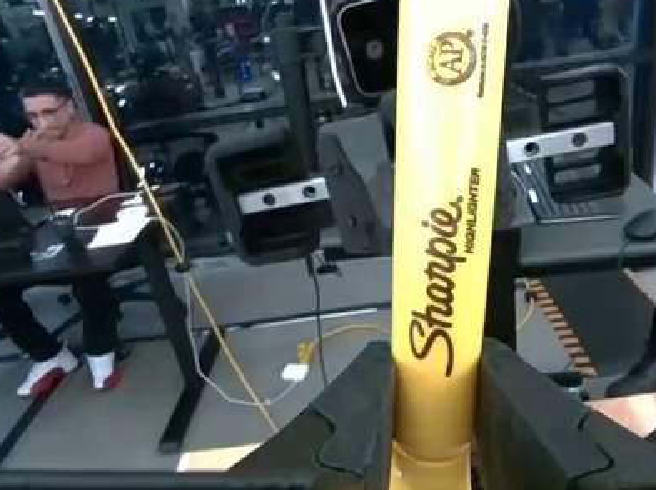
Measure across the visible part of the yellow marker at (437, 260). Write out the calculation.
Real size ≈ 1.6 cm
Edges: (392, 259), (489, 263)
Apparent size = √((489 - 392)² + (263 - 259)²) = 97 px
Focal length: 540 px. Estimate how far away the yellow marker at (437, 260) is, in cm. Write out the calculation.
Distance = focal length · real size / apparent size = 540 · 1.6 / 97 = 8.9 cm
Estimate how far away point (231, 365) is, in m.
2.322
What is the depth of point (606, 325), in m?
2.103
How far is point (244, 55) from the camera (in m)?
3.112
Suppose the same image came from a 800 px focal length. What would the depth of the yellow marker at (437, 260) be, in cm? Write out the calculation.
Distance = focal length · real size / apparent size = 800 · 1.6 / 97 = 13.2 cm
